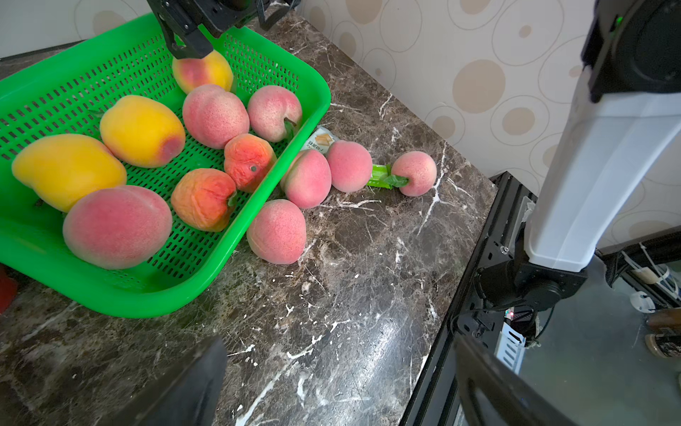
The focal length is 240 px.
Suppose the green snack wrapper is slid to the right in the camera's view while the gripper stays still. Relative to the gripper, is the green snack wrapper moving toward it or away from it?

Away from it.

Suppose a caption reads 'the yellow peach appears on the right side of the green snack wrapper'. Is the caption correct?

No.

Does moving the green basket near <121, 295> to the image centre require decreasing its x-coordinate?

No.

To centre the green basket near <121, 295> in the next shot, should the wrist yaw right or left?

Left.

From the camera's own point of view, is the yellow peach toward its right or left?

Left.

